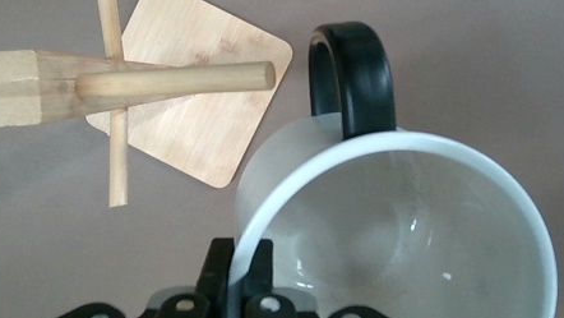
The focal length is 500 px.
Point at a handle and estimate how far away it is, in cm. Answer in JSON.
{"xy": [350, 73], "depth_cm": 14.4}
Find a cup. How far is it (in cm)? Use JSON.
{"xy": [401, 222], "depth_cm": 21.4}
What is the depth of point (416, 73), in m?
0.496
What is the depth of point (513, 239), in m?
0.158
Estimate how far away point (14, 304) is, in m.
0.512
